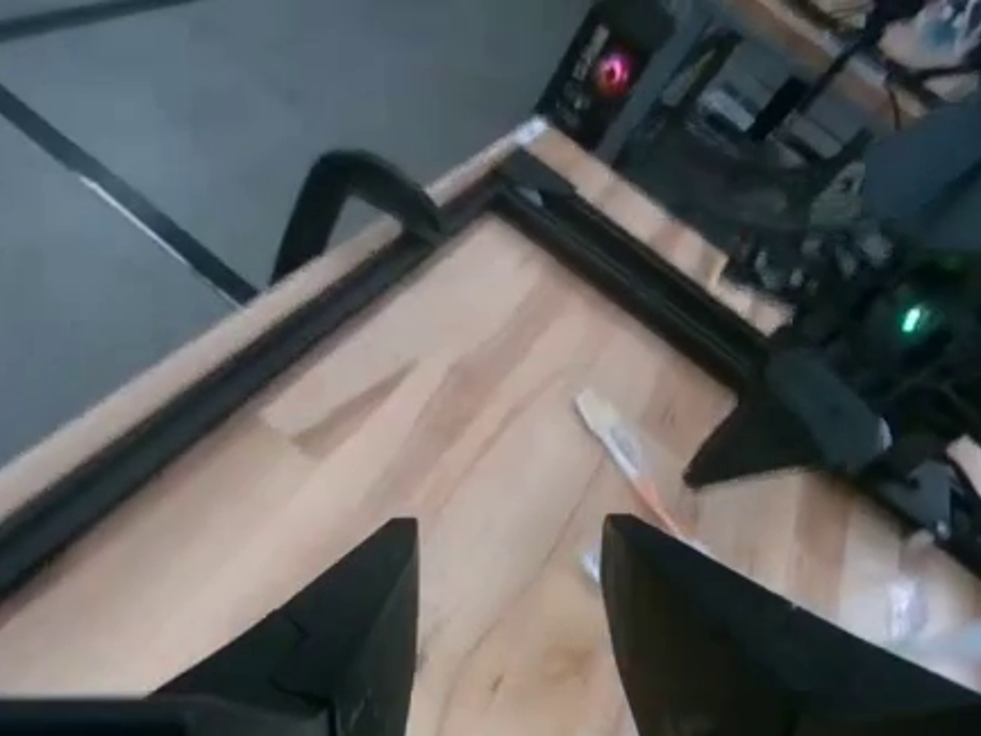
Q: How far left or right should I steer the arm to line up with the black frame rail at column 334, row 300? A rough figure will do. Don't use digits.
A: left by seventy-nine millimetres
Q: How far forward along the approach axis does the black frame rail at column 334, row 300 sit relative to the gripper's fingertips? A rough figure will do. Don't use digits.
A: three hundred twenty-nine millimetres
